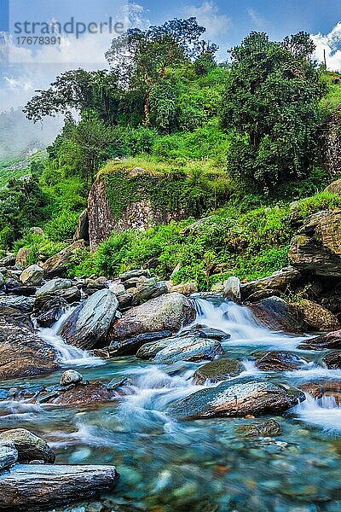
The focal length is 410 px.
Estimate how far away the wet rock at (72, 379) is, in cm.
591.4
